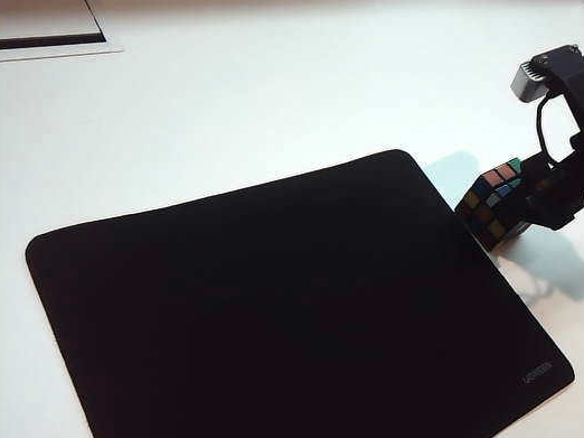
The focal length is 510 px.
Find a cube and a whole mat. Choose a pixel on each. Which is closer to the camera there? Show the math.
Cube: pixel (492, 204), depth ~ 47.5 cm
Whole mat: pixel (292, 335), depth ~ 39.3 cm
Compare the depths: 39.3 < 47.5
Answer: whole mat
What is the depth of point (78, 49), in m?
0.483
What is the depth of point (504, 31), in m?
0.759
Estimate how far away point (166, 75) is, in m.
0.501
